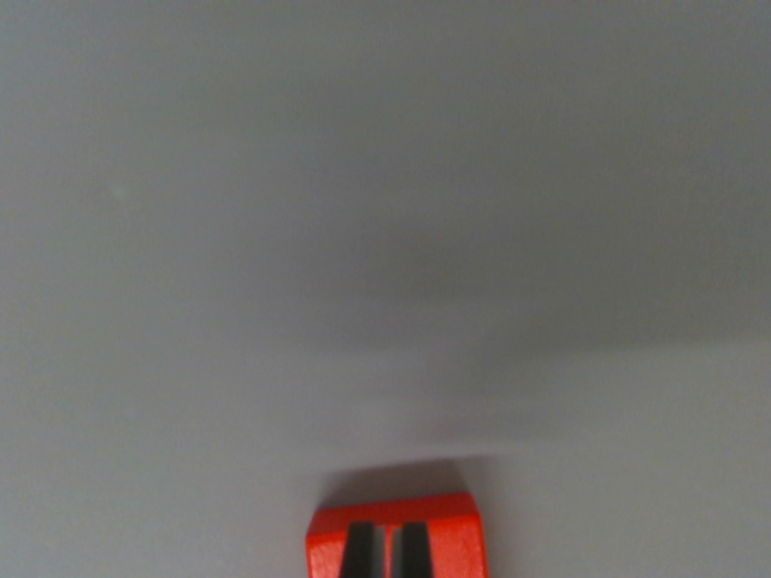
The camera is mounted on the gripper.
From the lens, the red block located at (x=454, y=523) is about 188 mm away.
